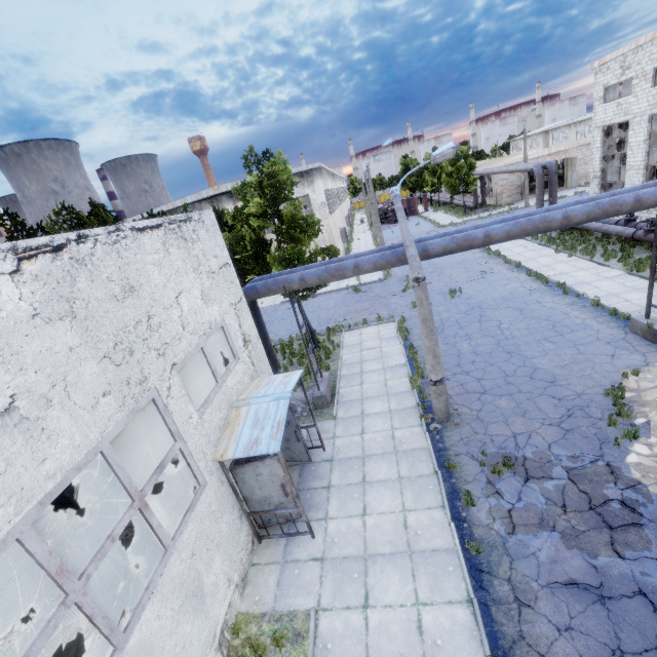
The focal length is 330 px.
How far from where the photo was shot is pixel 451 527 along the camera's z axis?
24.4 ft

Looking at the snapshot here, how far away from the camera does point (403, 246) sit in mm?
10672

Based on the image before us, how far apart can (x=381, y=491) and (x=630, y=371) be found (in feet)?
28.8

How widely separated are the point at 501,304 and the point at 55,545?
807 inches

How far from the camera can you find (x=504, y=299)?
58.7ft

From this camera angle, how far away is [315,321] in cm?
2219

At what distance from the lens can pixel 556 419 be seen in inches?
377

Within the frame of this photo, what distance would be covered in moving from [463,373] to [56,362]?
1227cm

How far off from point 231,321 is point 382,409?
6253 millimetres

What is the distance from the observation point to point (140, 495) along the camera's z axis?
207 inches

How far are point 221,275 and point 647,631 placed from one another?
1118cm

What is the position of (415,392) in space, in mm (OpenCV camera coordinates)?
(3216, 2379, 12180)

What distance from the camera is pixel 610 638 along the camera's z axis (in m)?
5.30

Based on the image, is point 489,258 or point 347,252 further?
point 347,252

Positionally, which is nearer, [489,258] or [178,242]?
[178,242]

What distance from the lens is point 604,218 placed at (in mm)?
9648

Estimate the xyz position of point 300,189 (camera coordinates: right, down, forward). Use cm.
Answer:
(-260, -1281, 3025)

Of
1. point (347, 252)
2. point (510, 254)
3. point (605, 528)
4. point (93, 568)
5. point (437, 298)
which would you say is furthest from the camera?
point (347, 252)

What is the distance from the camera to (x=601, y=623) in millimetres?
5484

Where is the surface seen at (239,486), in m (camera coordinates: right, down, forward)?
(-2.18, 3.86, 8.05)

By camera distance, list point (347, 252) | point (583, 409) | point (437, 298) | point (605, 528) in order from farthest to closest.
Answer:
point (347, 252), point (437, 298), point (583, 409), point (605, 528)

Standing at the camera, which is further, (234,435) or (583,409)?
(583,409)

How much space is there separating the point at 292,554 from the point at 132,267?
735cm
